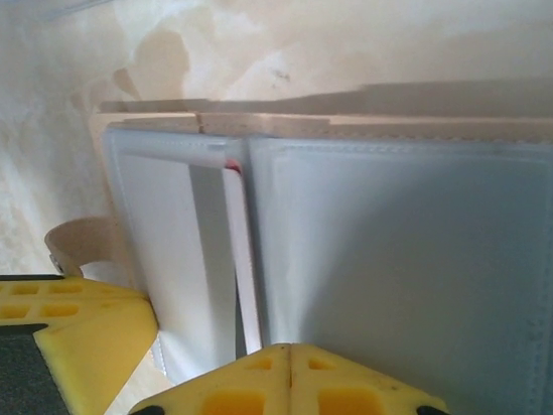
### distance camera the spot at pixel (82, 309)
It's roughly 121 mm from the lens.

### distance camera the spot at pixel (215, 282)
It's roughly 112 mm from the lens.

### distance camera the spot at pixel (438, 333)
It's roughly 75 mm from the lens.

### distance camera the spot at pixel (267, 354)
It's roughly 83 mm from the lens.

### distance camera the spot at pixel (186, 96)
It's roughly 111 mm from the lens.

### distance camera the spot at pixel (25, 33)
It's roughly 167 mm from the lens.

